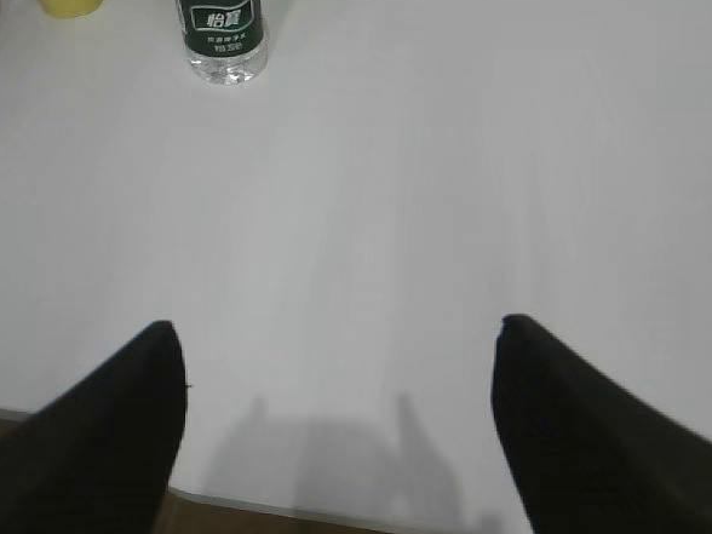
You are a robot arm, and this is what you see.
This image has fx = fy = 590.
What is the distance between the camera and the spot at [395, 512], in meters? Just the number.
0.254
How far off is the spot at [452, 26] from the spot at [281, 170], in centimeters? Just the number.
19.2
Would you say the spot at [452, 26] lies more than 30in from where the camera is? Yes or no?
no
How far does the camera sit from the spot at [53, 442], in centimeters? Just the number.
7.8
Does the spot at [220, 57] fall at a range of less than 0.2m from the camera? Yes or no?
no
